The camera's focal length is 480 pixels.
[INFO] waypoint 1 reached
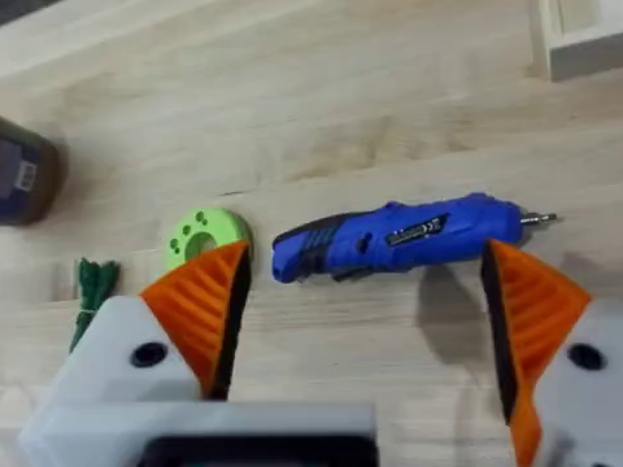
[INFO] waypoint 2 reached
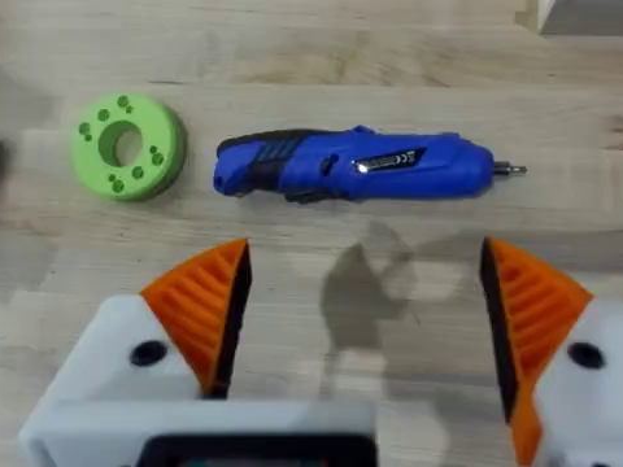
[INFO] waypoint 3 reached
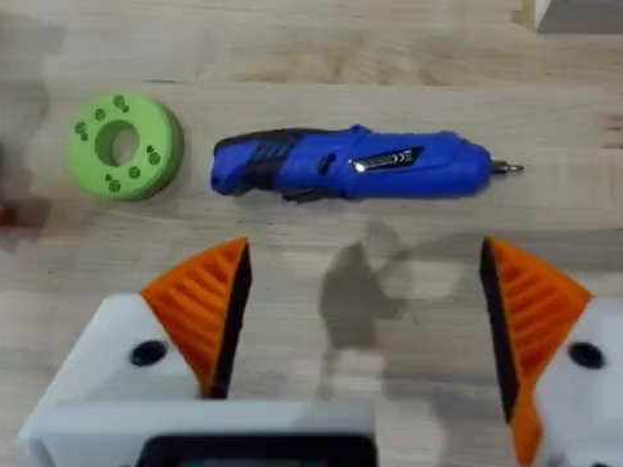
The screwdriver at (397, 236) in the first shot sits 34.7 cm from the camera.
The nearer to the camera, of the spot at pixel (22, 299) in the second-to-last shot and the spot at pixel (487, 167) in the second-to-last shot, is the spot at pixel (487, 167) in the second-to-last shot.
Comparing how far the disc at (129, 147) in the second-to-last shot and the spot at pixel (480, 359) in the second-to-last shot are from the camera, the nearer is the spot at pixel (480, 359) in the second-to-last shot.
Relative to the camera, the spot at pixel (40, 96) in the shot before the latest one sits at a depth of 43.3 cm.
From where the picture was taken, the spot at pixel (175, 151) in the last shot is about 38.9 cm away.
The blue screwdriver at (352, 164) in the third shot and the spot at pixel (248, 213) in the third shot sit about 10.2 cm from each other.
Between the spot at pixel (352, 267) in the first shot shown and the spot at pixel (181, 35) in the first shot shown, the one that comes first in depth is the spot at pixel (352, 267) in the first shot shown.
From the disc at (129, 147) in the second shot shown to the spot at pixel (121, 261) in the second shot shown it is 9.5 cm.
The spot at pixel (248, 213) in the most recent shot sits 38.5 cm from the camera.
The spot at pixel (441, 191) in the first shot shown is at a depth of 38.0 cm.
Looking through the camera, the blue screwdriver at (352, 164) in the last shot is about 32.8 cm away.
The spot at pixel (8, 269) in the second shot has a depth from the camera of 42.5 cm.
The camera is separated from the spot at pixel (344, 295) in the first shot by 40.5 cm.
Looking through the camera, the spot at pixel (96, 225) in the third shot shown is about 41.0 cm away.
